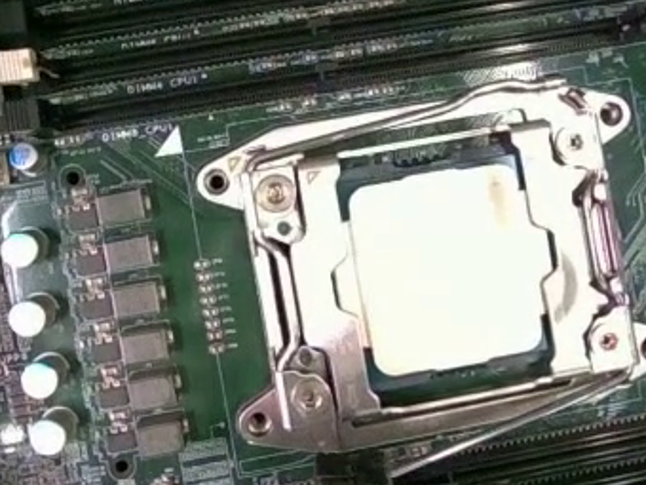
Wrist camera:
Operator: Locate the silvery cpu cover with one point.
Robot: <299, 366>
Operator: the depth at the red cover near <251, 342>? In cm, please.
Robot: I can't find the red cover in this picture.
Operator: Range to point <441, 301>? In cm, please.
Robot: 16.9 cm.
